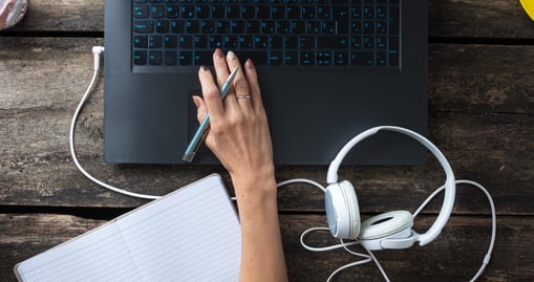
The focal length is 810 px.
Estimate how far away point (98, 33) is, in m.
1.01
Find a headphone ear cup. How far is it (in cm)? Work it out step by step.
Location: (342, 210)
Edges: (338, 182), (346, 238)
Size in pixels = sqrt((346 - 338)^2 + (238 - 182)^2) = 57 px
True size ≈ 6.4 cm
Depth = focal length * true size / size in pixels = 810 * 6.4 / 57 = 90.9 cm
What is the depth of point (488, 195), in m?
1.01
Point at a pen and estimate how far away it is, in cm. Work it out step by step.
Location: (207, 122)
Edges: (185, 160), (236, 67)
Size in pixels = sqrt((236 - 185)^2 + (160 - 67)^2) = 106 px
True size ≈ 12.7 cm
Depth = focal length * true size / size in pixels = 810 * 12.7 / 106 = 97.0 cm
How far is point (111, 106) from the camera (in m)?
0.97
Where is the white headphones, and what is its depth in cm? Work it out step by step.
Location: (386, 221)
Edges: (325, 208), (453, 201)
Size in pixels = sqrt((453 - 325)^2 + (208 - 201)^2) = 128 px
True size ≈ 14.7 cm
Depth = focal length * true size / size in pixels = 810 * 14.7 / 128 = 93.0 cm
